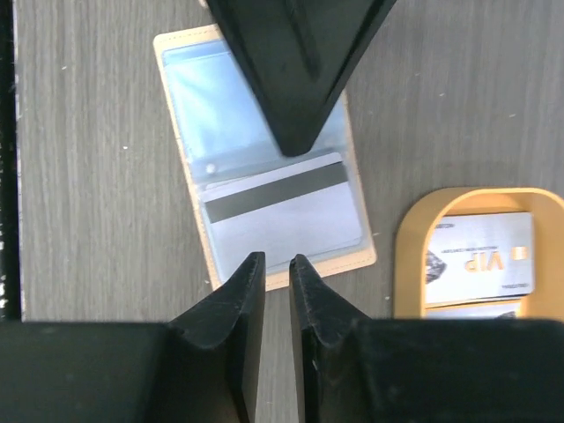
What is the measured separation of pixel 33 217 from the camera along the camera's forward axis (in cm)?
21.6

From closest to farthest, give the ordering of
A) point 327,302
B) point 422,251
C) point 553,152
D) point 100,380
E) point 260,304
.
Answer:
point 100,380, point 327,302, point 260,304, point 422,251, point 553,152

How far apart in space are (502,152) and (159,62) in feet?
0.740

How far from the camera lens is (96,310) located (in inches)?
8.96

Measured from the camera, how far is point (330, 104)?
0.143m

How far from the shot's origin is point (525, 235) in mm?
246

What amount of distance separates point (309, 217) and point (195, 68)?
0.108 metres

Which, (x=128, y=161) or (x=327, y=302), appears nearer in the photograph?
(x=327, y=302)

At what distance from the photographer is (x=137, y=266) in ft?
0.749

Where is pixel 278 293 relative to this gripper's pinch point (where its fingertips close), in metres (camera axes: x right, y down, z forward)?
(0.000, 0.033, 0.094)

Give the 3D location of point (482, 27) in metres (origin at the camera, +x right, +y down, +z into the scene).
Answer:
(0.128, -0.117, 0.242)

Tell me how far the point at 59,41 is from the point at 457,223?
25.5 cm

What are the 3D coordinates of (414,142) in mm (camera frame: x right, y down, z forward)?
(85, -44, 244)

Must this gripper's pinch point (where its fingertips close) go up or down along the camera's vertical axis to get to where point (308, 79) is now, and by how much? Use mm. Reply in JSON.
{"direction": "up", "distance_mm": 67}

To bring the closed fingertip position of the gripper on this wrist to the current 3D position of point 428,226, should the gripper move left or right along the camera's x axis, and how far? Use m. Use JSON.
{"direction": "right", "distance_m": 0.082}

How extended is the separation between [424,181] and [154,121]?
0.172 m

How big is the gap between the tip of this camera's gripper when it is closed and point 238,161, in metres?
0.094

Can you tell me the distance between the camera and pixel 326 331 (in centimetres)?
7.5

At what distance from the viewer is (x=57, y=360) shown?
1.25 inches

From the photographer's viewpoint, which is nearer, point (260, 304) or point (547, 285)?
point (260, 304)

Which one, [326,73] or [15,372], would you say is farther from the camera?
[326,73]

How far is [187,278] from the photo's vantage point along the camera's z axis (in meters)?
0.233

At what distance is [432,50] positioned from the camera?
239mm

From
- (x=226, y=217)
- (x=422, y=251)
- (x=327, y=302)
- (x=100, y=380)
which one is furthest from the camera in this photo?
(x=226, y=217)

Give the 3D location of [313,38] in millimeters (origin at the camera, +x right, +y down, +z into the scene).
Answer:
(10, -57, 126)

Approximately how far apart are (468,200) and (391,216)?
0.158ft

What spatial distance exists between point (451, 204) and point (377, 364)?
194 millimetres
